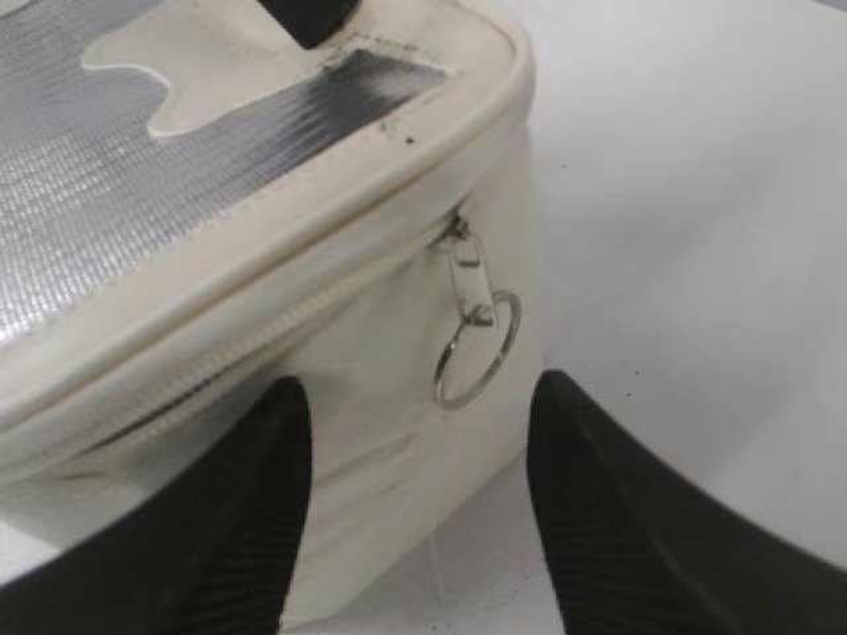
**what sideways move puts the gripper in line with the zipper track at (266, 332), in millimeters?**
24 left

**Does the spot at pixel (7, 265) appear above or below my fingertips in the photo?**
above

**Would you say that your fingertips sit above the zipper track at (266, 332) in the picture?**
no

